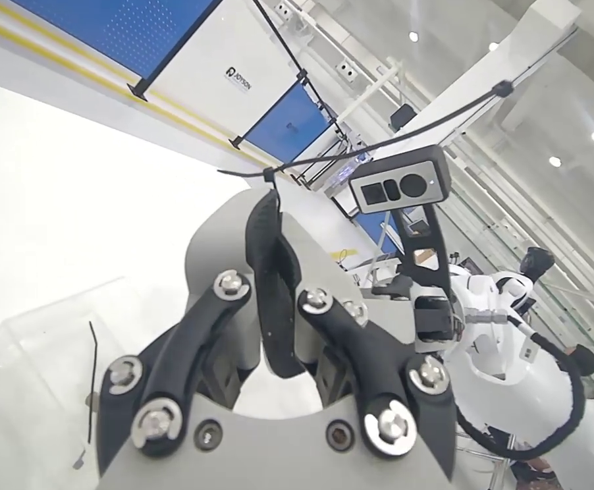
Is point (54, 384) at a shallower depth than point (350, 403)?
No.
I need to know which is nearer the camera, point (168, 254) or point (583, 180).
point (168, 254)
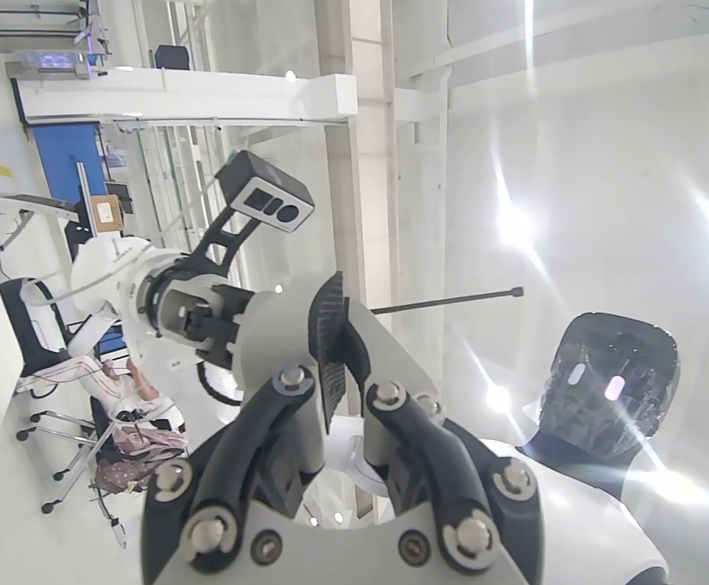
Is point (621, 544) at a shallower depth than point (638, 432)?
Yes.
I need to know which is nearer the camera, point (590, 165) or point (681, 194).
point (681, 194)
